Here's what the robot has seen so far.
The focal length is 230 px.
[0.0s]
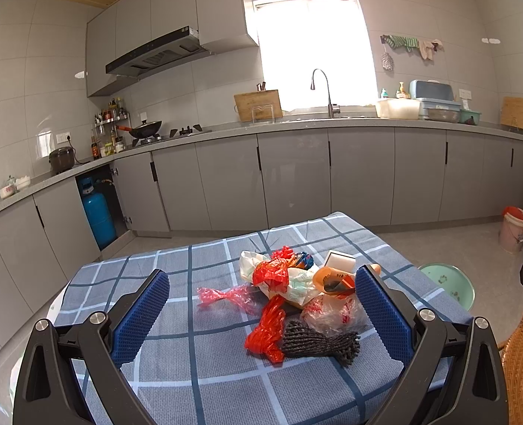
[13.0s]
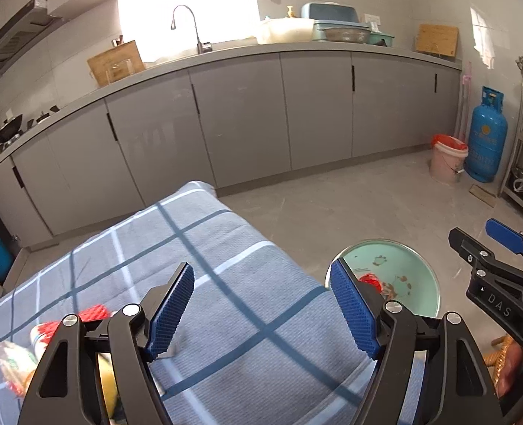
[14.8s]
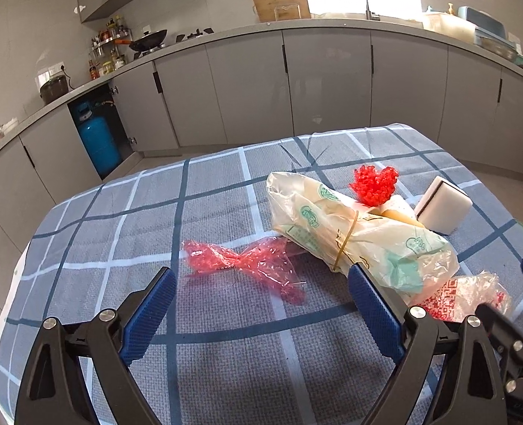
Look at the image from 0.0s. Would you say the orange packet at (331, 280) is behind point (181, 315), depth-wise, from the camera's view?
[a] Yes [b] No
b
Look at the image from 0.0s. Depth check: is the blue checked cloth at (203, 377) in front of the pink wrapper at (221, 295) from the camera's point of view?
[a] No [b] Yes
b
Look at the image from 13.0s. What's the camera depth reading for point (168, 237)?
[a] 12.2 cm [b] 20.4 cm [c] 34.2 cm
c
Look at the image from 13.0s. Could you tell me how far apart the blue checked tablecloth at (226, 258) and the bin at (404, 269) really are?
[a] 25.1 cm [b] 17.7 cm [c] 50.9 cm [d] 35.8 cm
d
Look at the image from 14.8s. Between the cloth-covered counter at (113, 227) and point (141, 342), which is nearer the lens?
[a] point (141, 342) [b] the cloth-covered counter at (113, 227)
a
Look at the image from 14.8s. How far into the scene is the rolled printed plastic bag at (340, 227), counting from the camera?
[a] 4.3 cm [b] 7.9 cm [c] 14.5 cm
c
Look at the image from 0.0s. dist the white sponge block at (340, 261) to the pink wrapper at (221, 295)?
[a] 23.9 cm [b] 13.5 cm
a
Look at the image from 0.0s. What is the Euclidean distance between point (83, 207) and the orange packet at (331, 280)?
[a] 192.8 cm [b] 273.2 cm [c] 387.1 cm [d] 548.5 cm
a
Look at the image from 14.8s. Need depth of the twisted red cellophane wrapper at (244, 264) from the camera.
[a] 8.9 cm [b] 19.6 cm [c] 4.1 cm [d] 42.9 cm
b
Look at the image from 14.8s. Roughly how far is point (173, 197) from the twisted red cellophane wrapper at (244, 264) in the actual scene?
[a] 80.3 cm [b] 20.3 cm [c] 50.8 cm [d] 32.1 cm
b
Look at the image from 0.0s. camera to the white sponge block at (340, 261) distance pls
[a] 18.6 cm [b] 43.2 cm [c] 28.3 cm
b
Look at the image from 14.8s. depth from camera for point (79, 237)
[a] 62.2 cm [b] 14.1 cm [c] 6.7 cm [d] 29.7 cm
d
